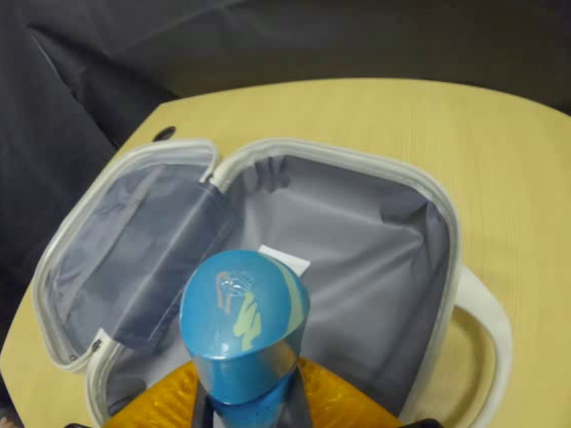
depth from camera for the spot at pixel column 273, row 371
Give it in cm. A rough figure will do. Say it as you would aloud.
Nine centimetres.
Does the spot at pixel column 377, row 123 lie beyond 91 centimetres of the camera? Return a boolean.
False
What's nearer the camera in this picture, the spot at pixel column 45, row 363 or the spot at pixel column 74, row 406?
The spot at pixel column 74, row 406.
